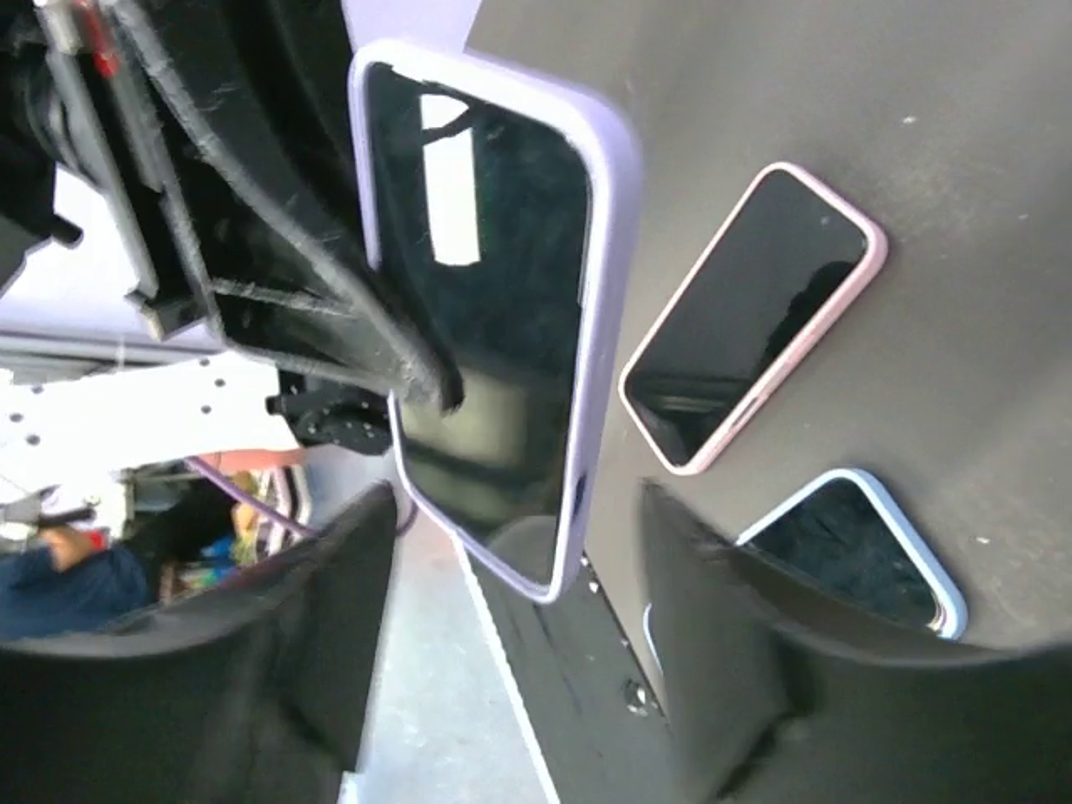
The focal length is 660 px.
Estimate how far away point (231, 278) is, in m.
0.20
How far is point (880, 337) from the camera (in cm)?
27.1
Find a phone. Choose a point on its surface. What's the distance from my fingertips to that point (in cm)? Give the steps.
Where the fingertips would meet: pixel (519, 496), depth ≈ 14.9 cm
Phone: pixel (794, 252), depth ≈ 29.3 cm
Forward = object depth - fingertip depth = 29.3 - 14.9 = 14.4 cm
Right of the fingertips ≈ 12.0 cm
Down from the fingertips ≈ -9.0 cm
Distance = sqrt(forward^2 + right^2 + down^2) = sqrt(14.4^2 + 12.0^2 + (-9.0)^2) = 20.8 cm
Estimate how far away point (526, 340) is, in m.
0.15
